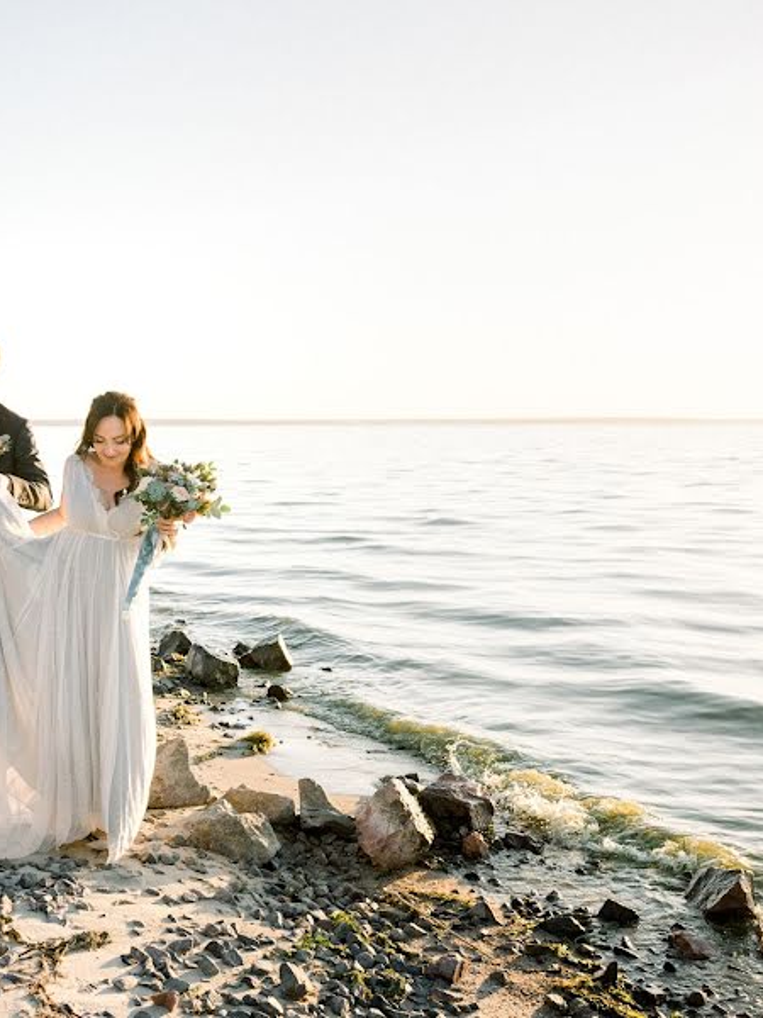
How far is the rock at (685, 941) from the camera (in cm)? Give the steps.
Edge pixels: (667, 935), (709, 958)
Actual size ≈ 30.2 cm
Size in the image = √((709 − 667)² + (958 − 935)²) = 48 px
Focal length ≈ 1040 px
Distance from the camera = focal length × actual size / size in the image = 1040 × 30.2 / 48 = 654.3 cm
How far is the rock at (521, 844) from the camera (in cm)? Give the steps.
Edge pixels: (499, 838), (543, 846)
Actual size ≈ 35.0 cm
Size in the image = √((543 − 499)² + (846 − 838)²) = 45 px
Distance from the camera = focal length × actual size / size in the image = 1040 × 35.0 / 45 = 808.9 cm
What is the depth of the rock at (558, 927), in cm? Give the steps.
Edge pixels: (537, 923), (587, 932)
Actual size ≈ 32.1 cm
Size in the image = √((587 − 537)² + (932 − 923)²) = 51 px
Distance from the camera = focal length × actual size / size in the image = 1040 × 32.1 / 51 = 654.6 cm
